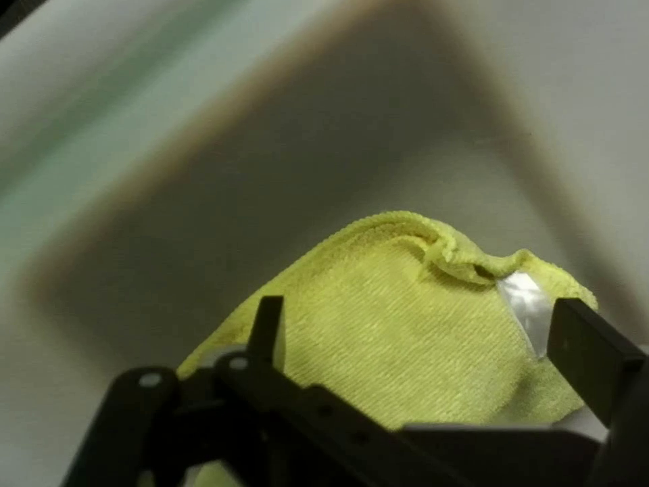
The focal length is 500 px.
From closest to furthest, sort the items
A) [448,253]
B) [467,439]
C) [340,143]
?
[467,439]
[448,253]
[340,143]

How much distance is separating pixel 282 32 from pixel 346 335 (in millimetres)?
126

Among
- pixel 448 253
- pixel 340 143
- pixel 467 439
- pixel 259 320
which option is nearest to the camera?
pixel 467 439

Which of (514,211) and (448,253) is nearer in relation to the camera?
(448,253)

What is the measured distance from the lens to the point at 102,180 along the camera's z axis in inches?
8.13

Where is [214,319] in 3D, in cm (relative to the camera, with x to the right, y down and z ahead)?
(-5.0, 3.4, 22.4)

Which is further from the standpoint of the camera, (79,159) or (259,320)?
(79,159)

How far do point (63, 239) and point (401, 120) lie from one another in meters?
0.153

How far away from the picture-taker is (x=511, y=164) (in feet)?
0.744

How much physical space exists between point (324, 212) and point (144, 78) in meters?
0.092

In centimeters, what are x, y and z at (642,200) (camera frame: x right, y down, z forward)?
(15.0, -2.0, 23.3)

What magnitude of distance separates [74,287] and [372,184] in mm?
137

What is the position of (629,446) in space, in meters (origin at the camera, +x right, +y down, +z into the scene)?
(0.049, 0.033, 0.080)

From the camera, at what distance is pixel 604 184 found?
0.231 meters

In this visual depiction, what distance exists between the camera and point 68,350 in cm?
21.4

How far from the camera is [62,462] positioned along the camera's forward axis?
0.218 meters

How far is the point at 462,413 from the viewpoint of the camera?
19.3cm

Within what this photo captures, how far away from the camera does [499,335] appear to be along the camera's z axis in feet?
0.651

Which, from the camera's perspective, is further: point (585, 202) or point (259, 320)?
point (585, 202)

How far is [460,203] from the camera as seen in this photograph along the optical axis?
0.228m

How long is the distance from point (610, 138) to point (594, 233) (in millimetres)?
44

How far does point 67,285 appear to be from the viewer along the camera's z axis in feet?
0.696

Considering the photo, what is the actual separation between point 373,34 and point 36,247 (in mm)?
167
